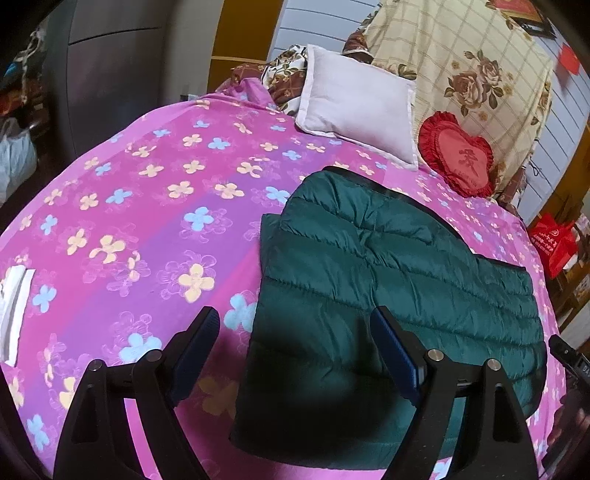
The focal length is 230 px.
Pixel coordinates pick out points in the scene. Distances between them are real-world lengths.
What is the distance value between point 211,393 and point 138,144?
45.4 centimetres

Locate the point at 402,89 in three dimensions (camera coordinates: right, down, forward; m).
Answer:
(0.384, -0.563, 0.597)

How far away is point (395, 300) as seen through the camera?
14.8cm

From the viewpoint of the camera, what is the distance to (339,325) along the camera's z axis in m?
0.132

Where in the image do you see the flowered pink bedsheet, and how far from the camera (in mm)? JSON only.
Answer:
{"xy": [147, 222], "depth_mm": 238}

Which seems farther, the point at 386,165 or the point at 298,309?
the point at 386,165

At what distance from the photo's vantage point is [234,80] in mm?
618

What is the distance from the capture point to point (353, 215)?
19.2 cm

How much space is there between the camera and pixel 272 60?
806mm

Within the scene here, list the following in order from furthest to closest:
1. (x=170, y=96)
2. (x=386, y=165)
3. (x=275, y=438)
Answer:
(x=170, y=96)
(x=386, y=165)
(x=275, y=438)

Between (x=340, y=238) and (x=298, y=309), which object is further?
(x=340, y=238)

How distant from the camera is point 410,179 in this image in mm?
532

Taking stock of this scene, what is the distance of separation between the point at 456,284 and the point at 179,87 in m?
1.603

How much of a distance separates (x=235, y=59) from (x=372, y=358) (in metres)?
1.295

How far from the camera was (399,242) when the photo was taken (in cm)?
17.9

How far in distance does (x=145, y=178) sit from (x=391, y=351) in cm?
37.6

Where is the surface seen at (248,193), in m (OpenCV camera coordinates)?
(-0.067, -0.078, 0.317)

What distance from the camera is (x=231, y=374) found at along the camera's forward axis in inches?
6.31
